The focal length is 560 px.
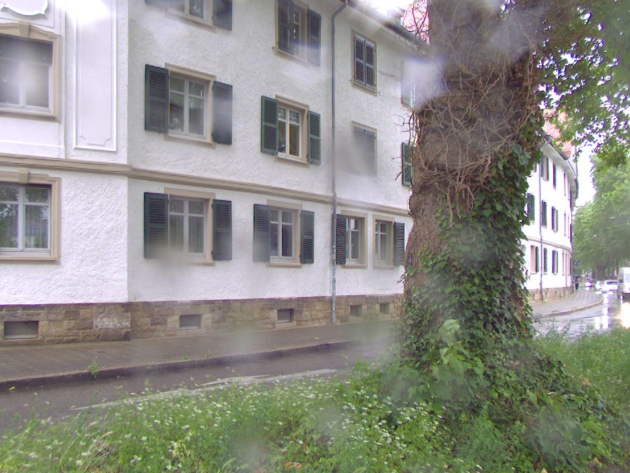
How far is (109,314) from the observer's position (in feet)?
39.2

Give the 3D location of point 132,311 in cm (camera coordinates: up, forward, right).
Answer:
(-166, 1258, -423)

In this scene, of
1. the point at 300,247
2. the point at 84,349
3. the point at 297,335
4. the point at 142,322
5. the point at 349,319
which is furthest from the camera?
the point at 349,319

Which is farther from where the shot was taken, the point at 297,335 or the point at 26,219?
the point at 297,335

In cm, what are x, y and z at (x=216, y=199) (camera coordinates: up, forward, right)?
(93, 1448, -256)

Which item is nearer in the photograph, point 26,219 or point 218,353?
point 218,353

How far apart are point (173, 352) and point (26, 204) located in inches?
186

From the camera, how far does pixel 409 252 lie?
17.5ft

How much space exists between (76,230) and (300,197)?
703cm

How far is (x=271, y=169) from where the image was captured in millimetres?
16027

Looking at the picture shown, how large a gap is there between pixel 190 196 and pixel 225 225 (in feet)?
3.97

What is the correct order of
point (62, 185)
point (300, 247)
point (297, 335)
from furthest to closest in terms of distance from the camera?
point (300, 247), point (297, 335), point (62, 185)

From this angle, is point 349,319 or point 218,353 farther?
point 349,319

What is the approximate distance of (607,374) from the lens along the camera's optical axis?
6373mm

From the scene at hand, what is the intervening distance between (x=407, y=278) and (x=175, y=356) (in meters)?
6.26

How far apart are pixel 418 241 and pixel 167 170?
31.0 feet

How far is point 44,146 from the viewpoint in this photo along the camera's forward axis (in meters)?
11.5

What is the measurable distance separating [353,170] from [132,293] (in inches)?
355

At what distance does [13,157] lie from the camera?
436 inches

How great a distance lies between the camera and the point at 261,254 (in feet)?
50.8

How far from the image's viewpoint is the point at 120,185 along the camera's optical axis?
12331mm

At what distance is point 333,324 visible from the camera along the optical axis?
17.0 meters

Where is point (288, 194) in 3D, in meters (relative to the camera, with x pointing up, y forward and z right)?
(1.16, 16.35, -0.80)
